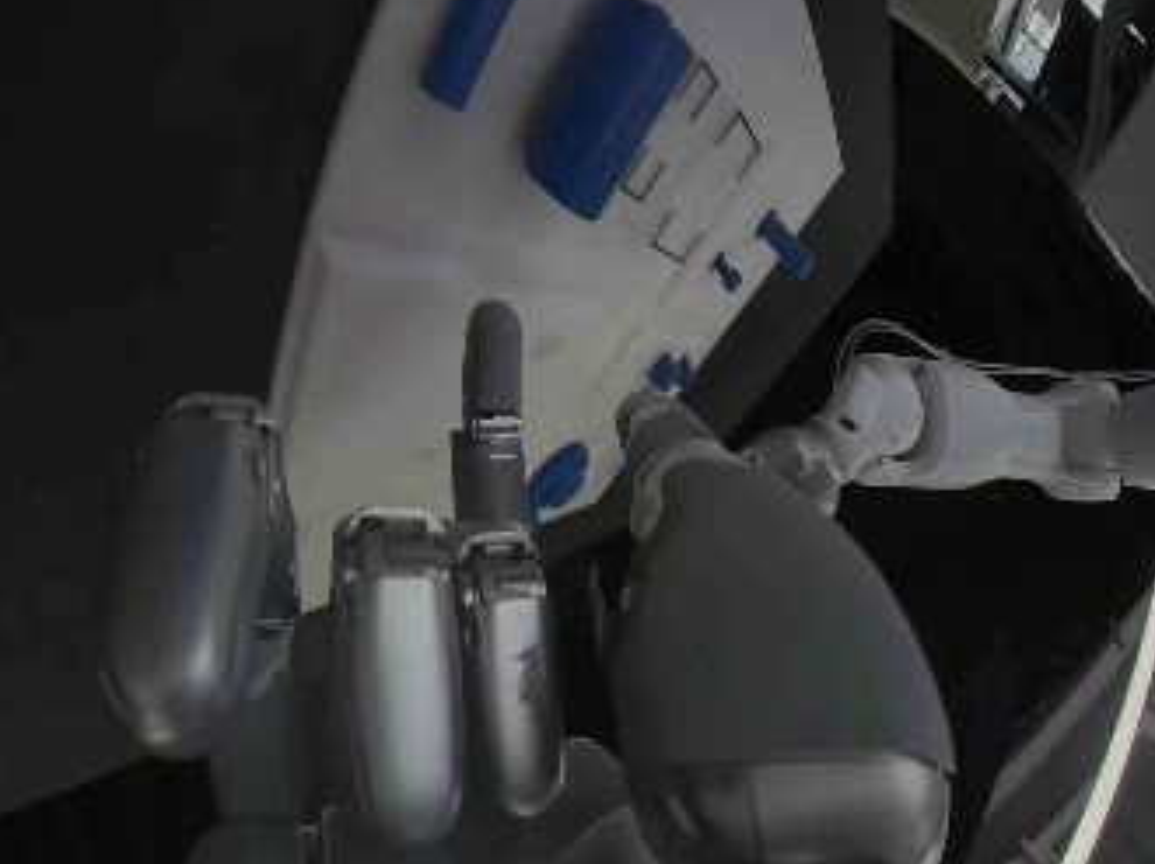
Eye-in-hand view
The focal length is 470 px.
hey which is further back, the cylinder or the board
Answer:
The board
